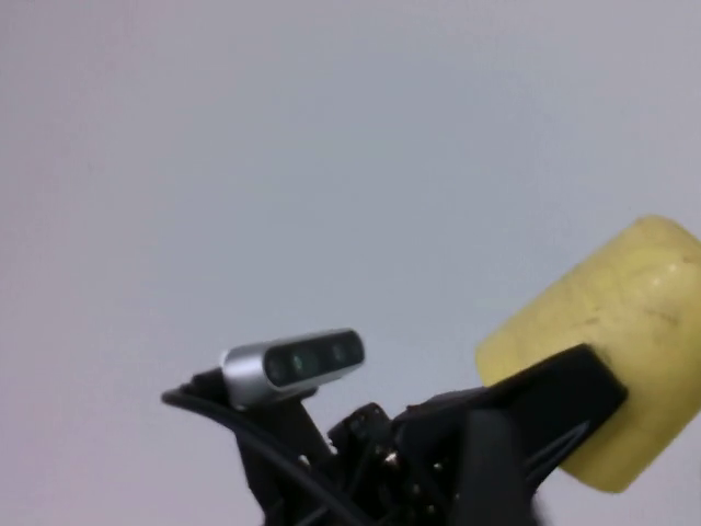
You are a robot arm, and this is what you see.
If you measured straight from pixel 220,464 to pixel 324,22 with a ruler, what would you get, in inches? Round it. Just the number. 14
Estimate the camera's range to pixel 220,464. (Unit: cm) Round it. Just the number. 55
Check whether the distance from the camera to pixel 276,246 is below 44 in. yep
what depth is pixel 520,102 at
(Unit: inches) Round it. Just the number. 20
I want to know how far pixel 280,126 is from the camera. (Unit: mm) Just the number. 526
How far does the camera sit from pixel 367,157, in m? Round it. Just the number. 0.52
